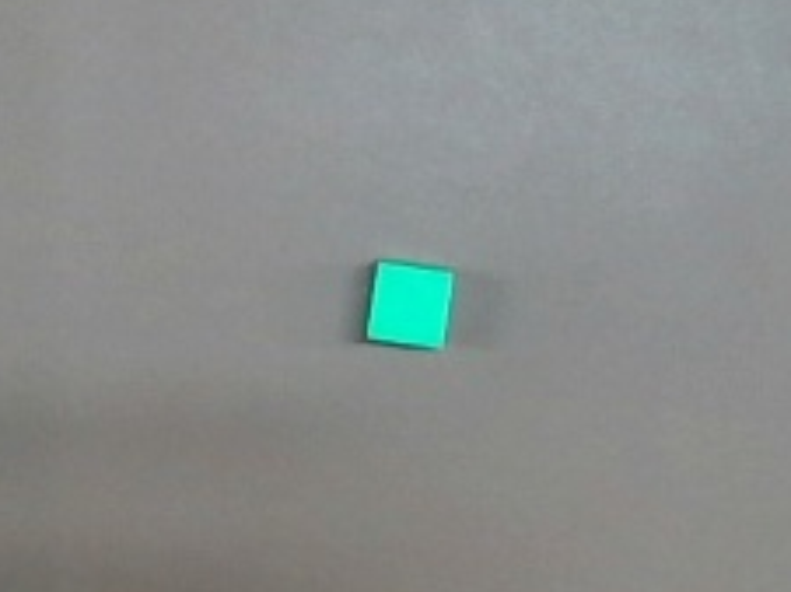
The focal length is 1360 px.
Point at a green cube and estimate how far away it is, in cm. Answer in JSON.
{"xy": [411, 306], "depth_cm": 62.0}
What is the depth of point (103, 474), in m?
0.667
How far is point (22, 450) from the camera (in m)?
0.667
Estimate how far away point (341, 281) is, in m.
0.654
